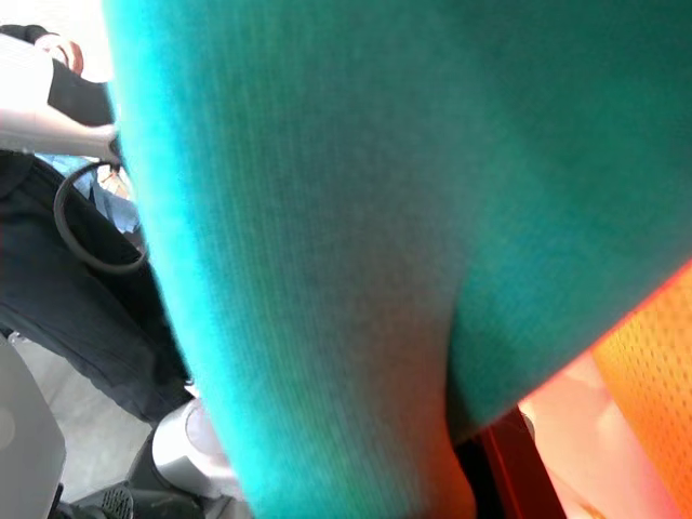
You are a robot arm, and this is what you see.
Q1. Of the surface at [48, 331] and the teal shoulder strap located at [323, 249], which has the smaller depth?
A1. Going with the teal shoulder strap located at [323, 249].

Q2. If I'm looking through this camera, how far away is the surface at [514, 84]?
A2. It's about 4.6 cm away.

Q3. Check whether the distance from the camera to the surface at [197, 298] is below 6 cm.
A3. Yes.

